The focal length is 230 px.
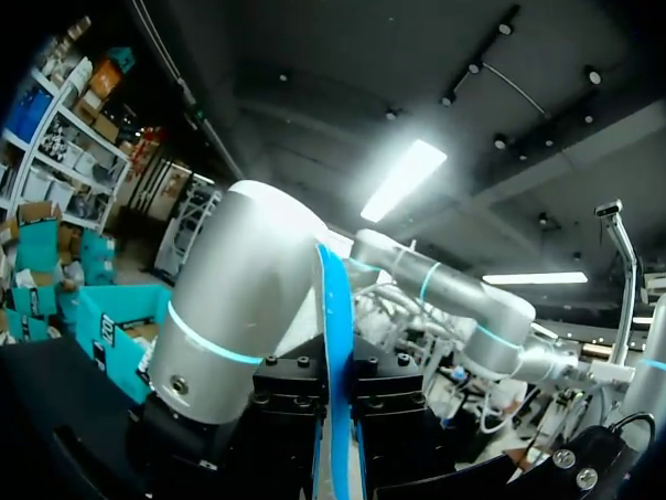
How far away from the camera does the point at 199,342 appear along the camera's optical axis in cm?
12.2

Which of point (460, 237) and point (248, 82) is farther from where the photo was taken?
point (460, 237)

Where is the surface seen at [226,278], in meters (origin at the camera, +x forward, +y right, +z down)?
(0.131, -0.065, 0.017)

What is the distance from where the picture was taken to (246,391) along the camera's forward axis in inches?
5.60

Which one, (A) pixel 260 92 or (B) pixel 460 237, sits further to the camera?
(B) pixel 460 237

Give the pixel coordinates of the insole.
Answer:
[336,401]

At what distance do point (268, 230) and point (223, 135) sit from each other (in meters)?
4.135

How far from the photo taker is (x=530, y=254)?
111.93 inches

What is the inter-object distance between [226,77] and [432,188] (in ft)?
10.631

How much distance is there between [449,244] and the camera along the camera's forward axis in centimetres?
409.4

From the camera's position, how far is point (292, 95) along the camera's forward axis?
2.417 meters

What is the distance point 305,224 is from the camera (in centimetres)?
14.9

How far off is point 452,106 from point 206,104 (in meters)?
3.256

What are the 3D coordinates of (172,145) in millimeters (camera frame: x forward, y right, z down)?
(3436, -3147, -2063)

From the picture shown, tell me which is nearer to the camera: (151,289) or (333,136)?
(151,289)

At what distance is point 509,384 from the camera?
1.660 m

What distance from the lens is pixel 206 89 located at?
91.02 inches

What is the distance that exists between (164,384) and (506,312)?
535 millimetres
